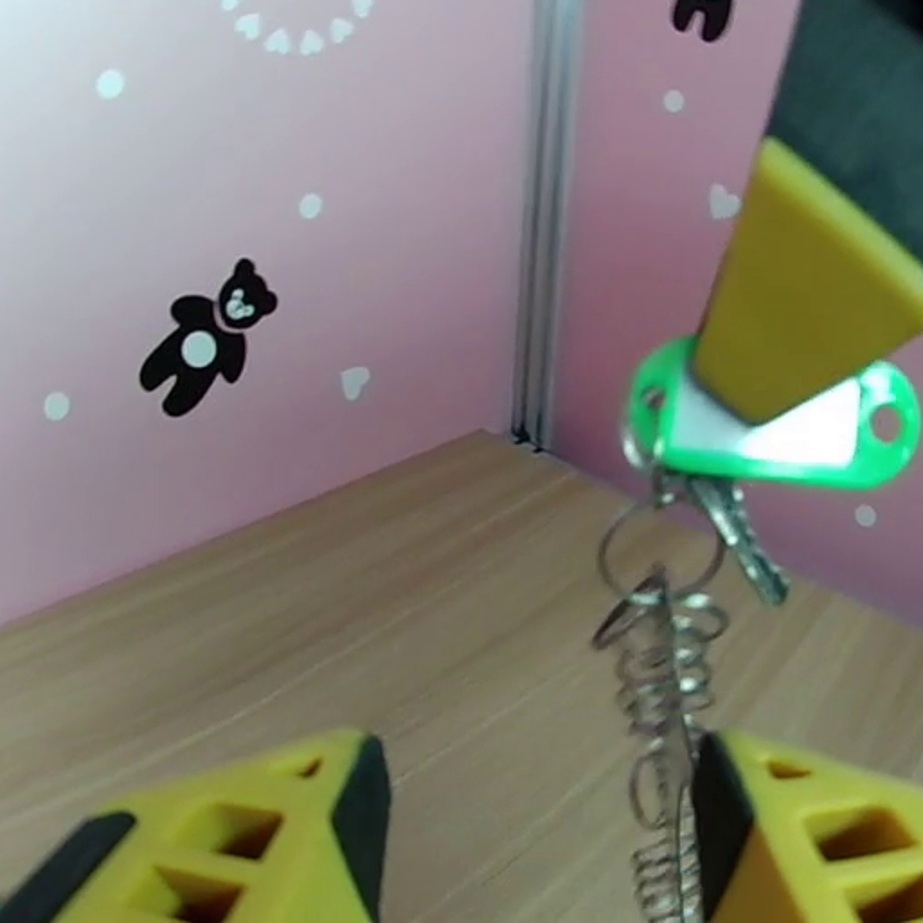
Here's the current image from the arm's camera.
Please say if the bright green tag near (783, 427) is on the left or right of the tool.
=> Right
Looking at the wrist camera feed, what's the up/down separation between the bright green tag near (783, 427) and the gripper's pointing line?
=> 2.7 centimeters up
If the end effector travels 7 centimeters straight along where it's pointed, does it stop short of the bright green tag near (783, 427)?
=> No
